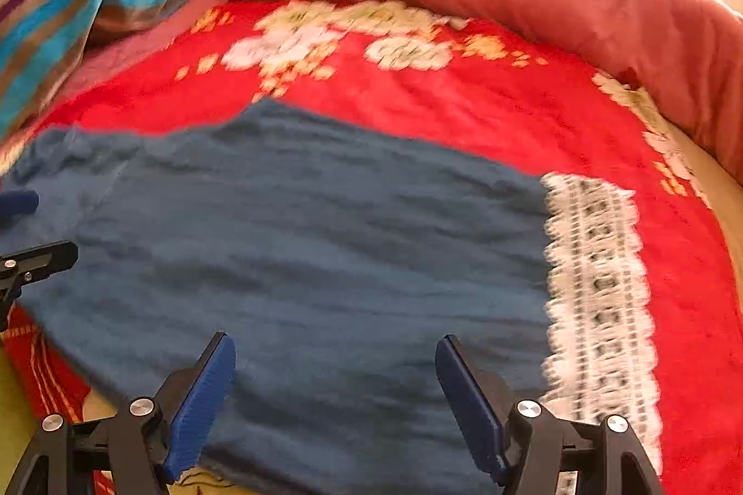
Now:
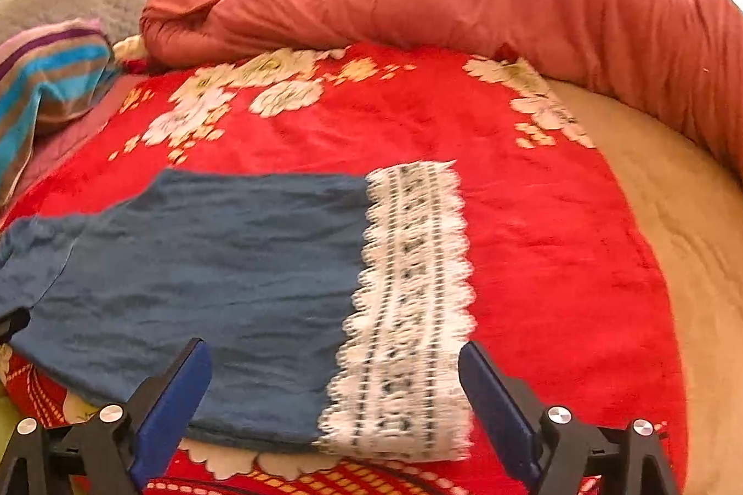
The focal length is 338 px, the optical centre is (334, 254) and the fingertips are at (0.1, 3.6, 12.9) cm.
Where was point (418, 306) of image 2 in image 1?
[618, 362]
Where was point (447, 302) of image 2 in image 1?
[641, 363]
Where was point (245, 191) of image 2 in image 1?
[382, 152]
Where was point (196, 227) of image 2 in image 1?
[311, 183]
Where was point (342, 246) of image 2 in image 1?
[522, 262]
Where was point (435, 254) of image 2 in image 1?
[625, 300]
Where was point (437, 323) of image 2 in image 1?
[638, 387]
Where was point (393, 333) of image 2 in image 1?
[598, 391]
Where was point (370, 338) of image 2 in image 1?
[574, 393]
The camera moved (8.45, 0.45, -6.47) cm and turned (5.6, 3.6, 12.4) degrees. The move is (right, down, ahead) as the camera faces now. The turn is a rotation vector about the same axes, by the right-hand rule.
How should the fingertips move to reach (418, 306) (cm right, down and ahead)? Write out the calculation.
Match in image 1: (618, 362)
Lens distortion: too large to triangulate
Depth by eye: about 17.5 cm
Right of the camera = (x - centre x) * depth / focal length = (418 - 334) * 17.5 / 338 = 4.3 cm
Down from the camera = (y - centre y) * depth / focal length = (306 - 254) * 17.5 / 338 = 2.7 cm
From the fingertips = (right, down, depth) - fingertips = (4.3, 2.7, 17.5) - (0.1, 3.6, 12.9) = (4.2, -0.9, 4.6) cm
Between the fingers? no
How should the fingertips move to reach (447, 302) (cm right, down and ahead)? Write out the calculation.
Match in image 1: (641, 363)
Lens distortion: too large to triangulate
Depth by eye: about 17.1 cm
Right of the camera: about 6.0 cm
Down from the camera: about 2.6 cm
From the fingertips = (right, down, depth) - fingertips = (6.0, 2.6, 17.1) - (0.1, 3.6, 12.9) = (5.9, -1.0, 4.2) cm
Between the fingers? no
